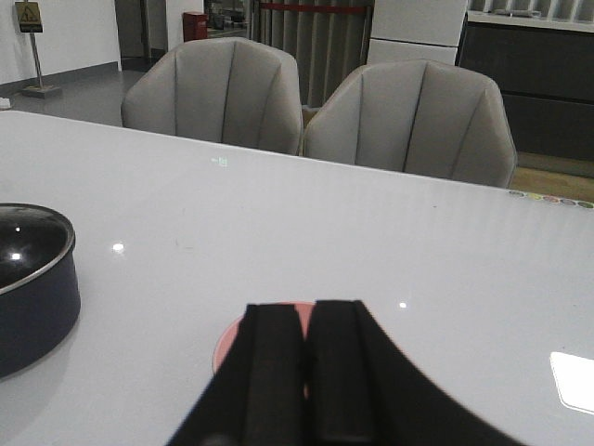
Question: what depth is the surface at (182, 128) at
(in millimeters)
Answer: 1259 millimeters

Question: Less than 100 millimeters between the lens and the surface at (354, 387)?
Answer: yes

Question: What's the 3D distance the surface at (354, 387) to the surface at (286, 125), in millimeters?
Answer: 1062 millimeters

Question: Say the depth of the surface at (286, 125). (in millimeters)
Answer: 1119 millimeters

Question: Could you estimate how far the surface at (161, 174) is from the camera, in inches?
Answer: 32 inches

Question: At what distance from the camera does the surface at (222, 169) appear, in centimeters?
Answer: 84 centimeters

